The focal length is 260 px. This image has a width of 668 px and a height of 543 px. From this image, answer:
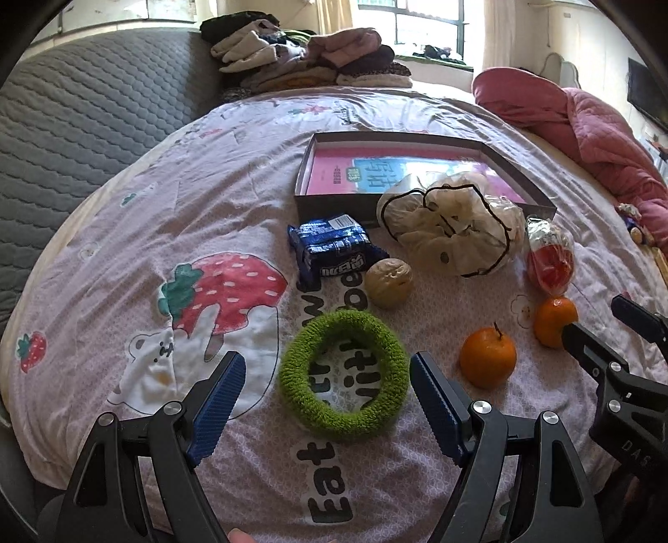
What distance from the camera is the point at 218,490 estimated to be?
0.341 ft

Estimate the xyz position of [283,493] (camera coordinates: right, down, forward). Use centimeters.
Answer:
(-2.5, 11.3, 10.7)

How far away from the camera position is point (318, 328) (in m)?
0.153

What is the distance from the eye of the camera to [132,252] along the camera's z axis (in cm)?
23.2

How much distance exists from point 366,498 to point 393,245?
0.624 ft

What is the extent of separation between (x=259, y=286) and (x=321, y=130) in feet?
1.333

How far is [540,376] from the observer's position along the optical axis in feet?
0.422

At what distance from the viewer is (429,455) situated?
0.112m

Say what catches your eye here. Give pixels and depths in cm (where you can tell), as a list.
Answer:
- white cloth bag (454, 221): 17.9 cm
- red wrapped packet (549, 255): 14.9 cm
- walnut (389, 284): 16.0 cm
- green fuzzy ring (292, 375)
- blue snack packet (334, 246): 18.2 cm

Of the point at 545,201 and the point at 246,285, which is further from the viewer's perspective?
the point at 545,201

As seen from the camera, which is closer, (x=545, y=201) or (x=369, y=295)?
(x=369, y=295)

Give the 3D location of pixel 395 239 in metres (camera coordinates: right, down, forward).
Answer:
(0.057, -0.041, 0.220)

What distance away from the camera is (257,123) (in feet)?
1.709

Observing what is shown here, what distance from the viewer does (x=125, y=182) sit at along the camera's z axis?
15.34 inches

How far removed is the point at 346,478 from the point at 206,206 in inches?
12.32

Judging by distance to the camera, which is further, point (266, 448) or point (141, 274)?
point (141, 274)

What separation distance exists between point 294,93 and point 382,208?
847mm

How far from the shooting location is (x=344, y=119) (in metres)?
0.493
